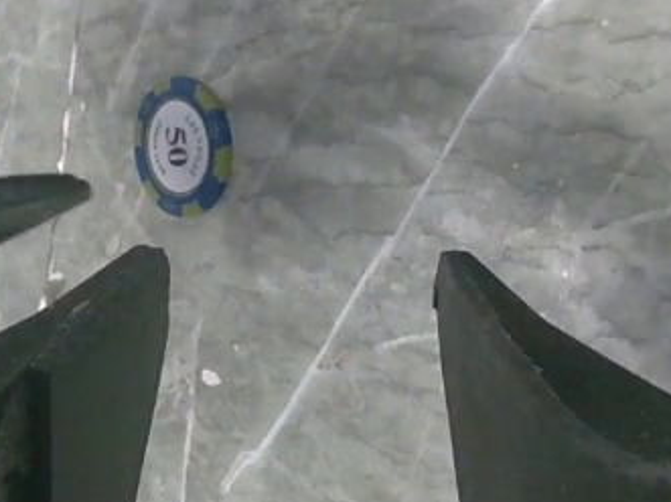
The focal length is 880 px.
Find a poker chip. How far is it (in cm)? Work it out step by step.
Pixel: (181, 150)
Opposite edges: (183, 77), (183, 215)
Size in pixels = 215 − 77 = 138 px
Actual size ≈ 3.9 cm
Depth = focal length × actual size ÷ size in pixels = 880 × 3.9 ÷ 138 = 24.9 cm
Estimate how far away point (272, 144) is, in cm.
22.8
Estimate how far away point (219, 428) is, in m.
0.250
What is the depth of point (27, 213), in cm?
20.6
